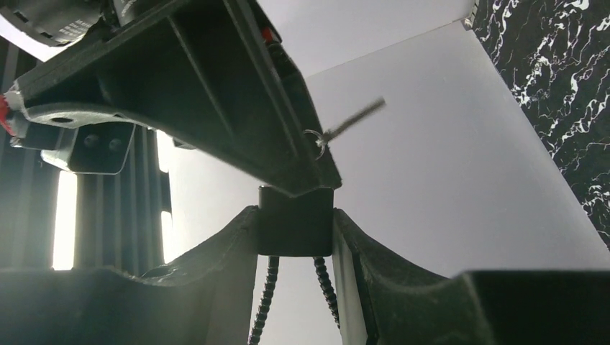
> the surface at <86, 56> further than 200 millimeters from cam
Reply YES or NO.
NO
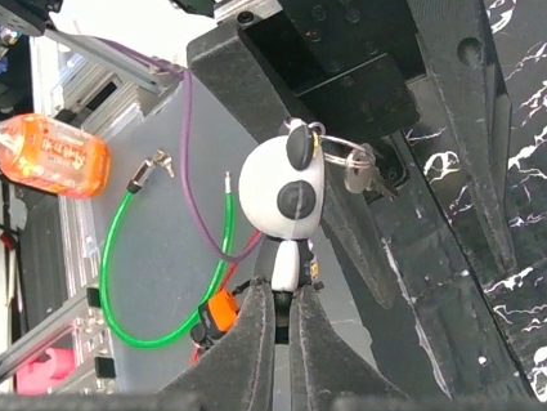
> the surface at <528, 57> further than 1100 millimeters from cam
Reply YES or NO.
NO
